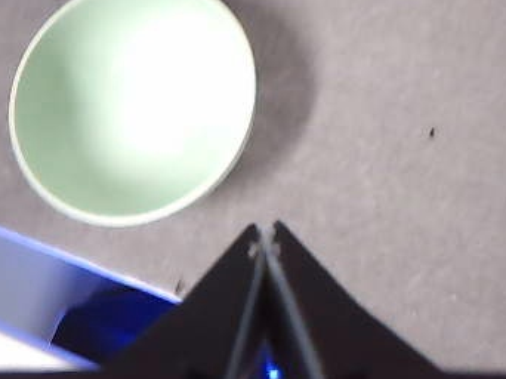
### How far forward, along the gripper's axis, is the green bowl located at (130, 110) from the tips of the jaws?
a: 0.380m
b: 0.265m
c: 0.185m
b

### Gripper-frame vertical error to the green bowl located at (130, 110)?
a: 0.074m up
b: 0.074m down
b

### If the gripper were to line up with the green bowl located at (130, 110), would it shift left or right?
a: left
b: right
a

